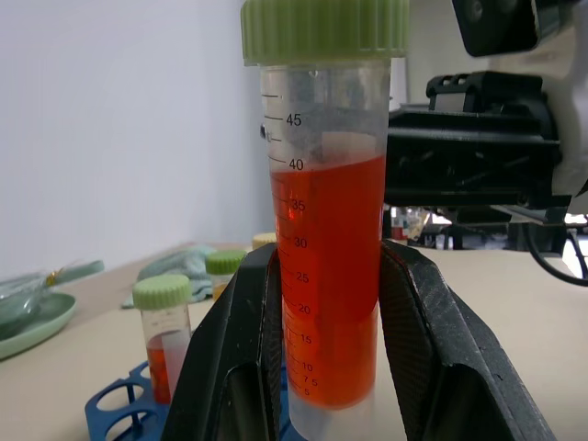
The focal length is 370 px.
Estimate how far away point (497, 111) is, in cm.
13.4
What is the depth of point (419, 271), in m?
0.08
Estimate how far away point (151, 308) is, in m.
0.21
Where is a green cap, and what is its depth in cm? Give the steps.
Position in the image: (163, 291)
Opposite edges: (133, 297), (190, 286)
Size in pixels = sqrt((190 - 133)^2 + (297 - 286)^2) = 58 px
Real size ≈ 3.4 cm
Distance = focal length * real size / size in pixels = 370 * 3.4 / 58 = 21.7 cm
